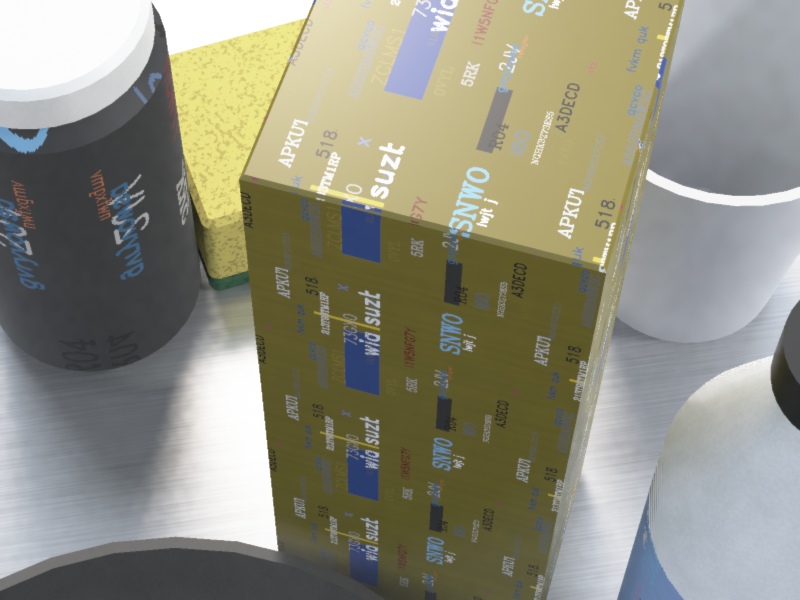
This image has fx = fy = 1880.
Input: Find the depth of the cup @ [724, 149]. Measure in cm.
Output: 57.6 centimetres
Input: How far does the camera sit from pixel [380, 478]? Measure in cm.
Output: 42.4 centimetres
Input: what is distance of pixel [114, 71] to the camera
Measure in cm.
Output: 45.0 centimetres
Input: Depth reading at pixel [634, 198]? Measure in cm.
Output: 37.4 centimetres
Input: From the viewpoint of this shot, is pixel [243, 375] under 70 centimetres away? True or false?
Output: true
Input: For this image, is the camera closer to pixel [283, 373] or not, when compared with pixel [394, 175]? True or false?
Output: false
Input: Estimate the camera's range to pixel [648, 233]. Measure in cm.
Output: 51.0 centimetres
